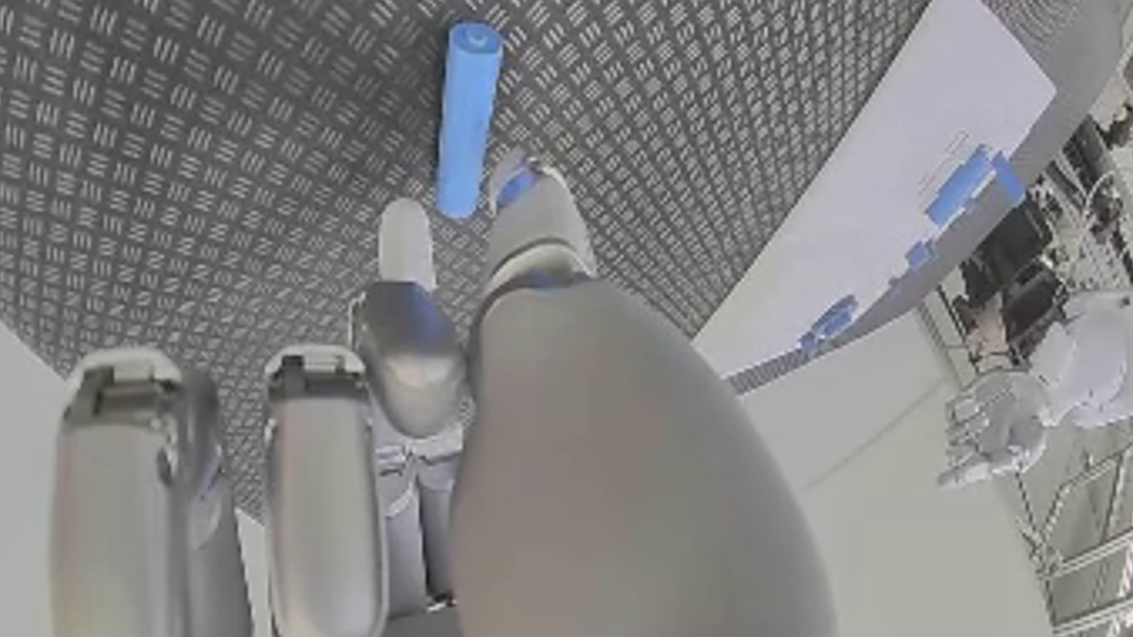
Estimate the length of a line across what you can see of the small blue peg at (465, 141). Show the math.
Actual span: about 5.2 cm
Edges: (458, 219), (477, 23)
Span in the image = sqrt((477 - 458)^2 + (219 - 23)^2) = 197 px
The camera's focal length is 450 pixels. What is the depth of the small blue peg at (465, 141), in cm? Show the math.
Distance from the camera = focal length * actual span / span in the image = 450 * 5.2 / 197 = 11.9 cm
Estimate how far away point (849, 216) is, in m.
0.265
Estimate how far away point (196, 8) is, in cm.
8.0
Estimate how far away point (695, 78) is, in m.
0.147
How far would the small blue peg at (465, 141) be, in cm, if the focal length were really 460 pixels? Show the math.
Distance from the camera = focal length * actual span / span in the image = 460 * 5.2 / 197 = 12.1 cm
